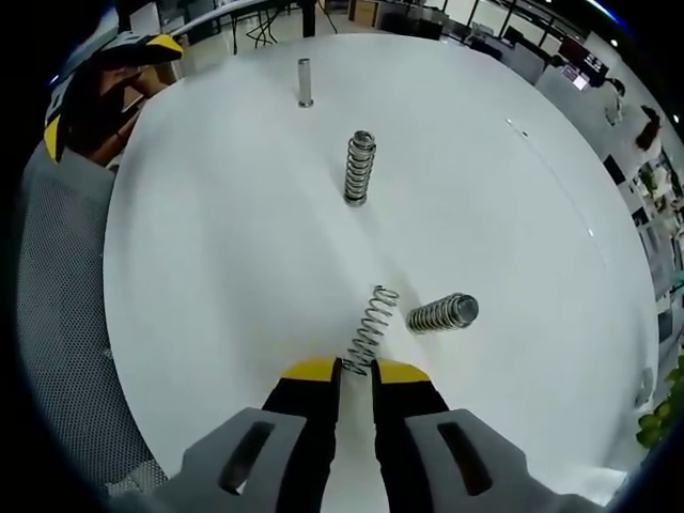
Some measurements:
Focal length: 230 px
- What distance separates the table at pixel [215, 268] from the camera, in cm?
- 13.5 centimeters
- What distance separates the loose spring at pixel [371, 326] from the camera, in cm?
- 13.1 centimeters
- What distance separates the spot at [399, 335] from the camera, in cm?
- 13.1 centimeters
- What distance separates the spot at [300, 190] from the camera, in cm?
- 16.0 centimeters
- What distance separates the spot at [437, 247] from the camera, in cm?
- 15.3 centimeters
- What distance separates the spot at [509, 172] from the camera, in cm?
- 19.5 centimeters
